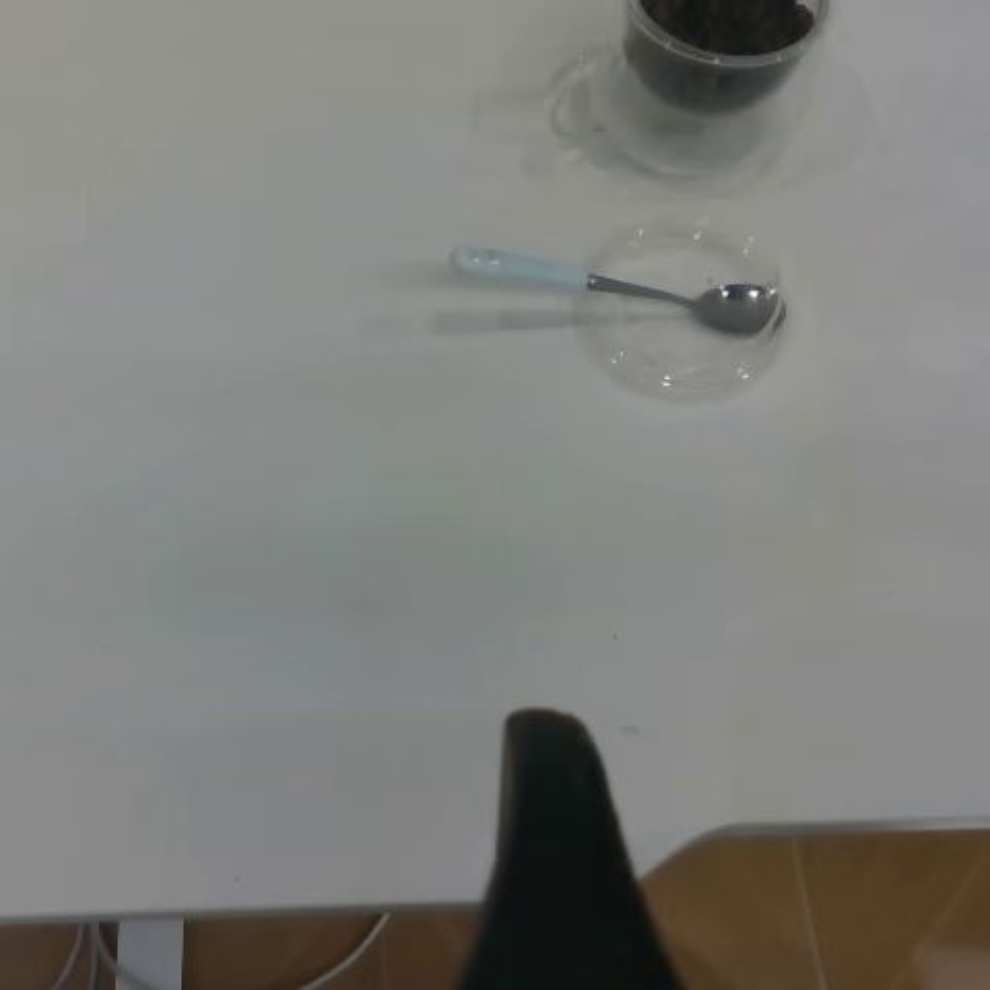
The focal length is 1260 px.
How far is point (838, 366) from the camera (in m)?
0.54
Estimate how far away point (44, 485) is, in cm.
52.0
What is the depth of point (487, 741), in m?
0.47
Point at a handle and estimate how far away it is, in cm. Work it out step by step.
Pixel: (479, 262)
Opposite edges: (450, 257), (588, 280)
Span in pixels = √((588 − 450)² + (280 − 257)²) = 140 px
True span ≈ 6.1 cm
Distance from the camera = focal length × true span / span in pixels = 1260 × 6.1 / 140 = 54.9 cm
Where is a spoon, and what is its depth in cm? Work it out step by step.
Pixel: (739, 310)
Opposite edges: (456, 271), (773, 314)
Span in pixels = √((773 − 456)² + (314 − 271)²) = 320 px
True span ≈ 13.7 cm
Distance from the camera = focal length × true span / span in pixels = 1260 × 13.7 / 320 = 53.9 cm
